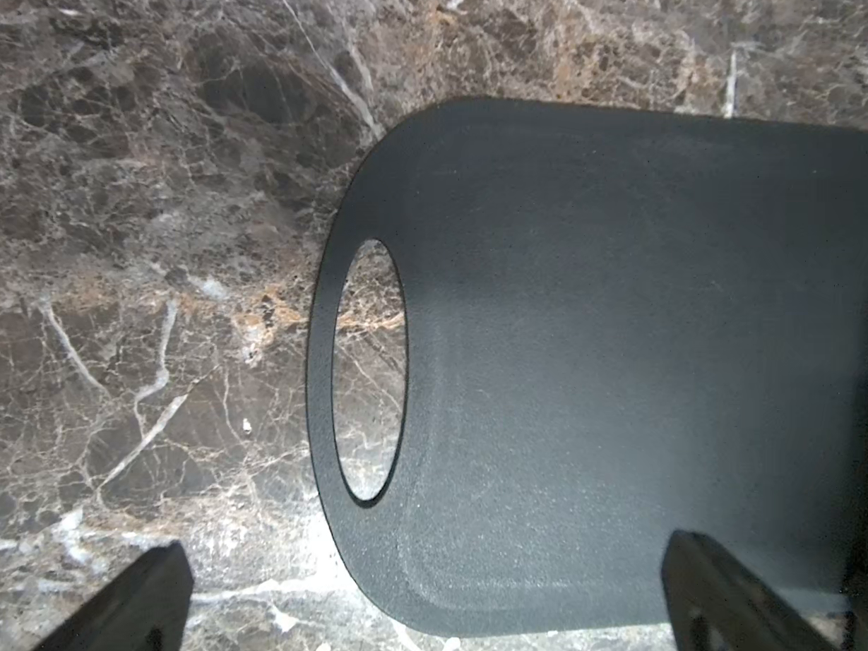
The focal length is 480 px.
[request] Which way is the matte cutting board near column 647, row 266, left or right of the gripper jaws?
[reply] right
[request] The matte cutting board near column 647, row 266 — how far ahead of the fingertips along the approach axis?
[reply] approximately 128 mm
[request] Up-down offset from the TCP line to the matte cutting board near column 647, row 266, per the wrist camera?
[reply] 5 mm up
